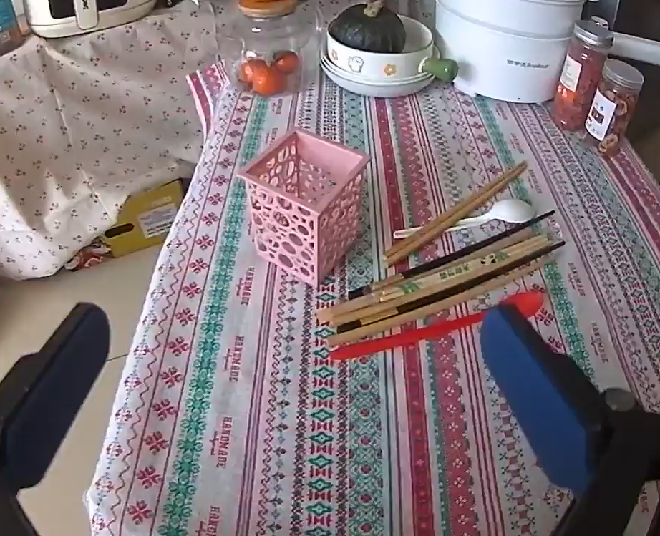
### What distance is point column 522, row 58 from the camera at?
approximately 48.5 centimeters

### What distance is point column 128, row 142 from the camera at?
approximately 68.4 centimeters

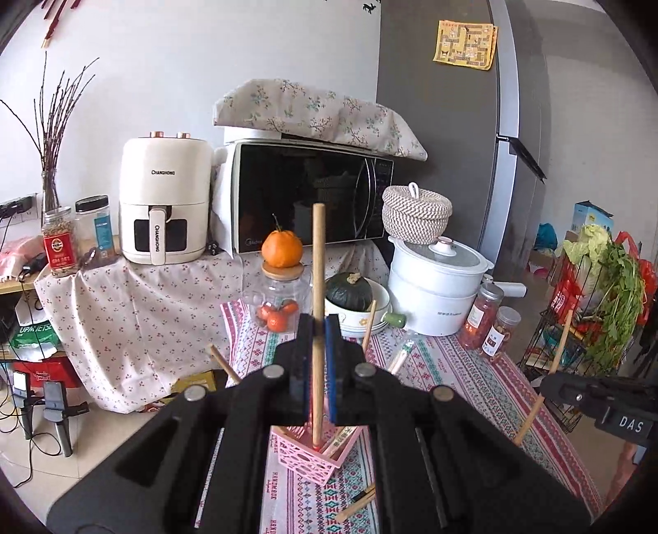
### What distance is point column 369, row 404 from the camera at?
approximately 7.1 centimeters

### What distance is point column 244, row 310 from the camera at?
approximately 59.0 centimeters

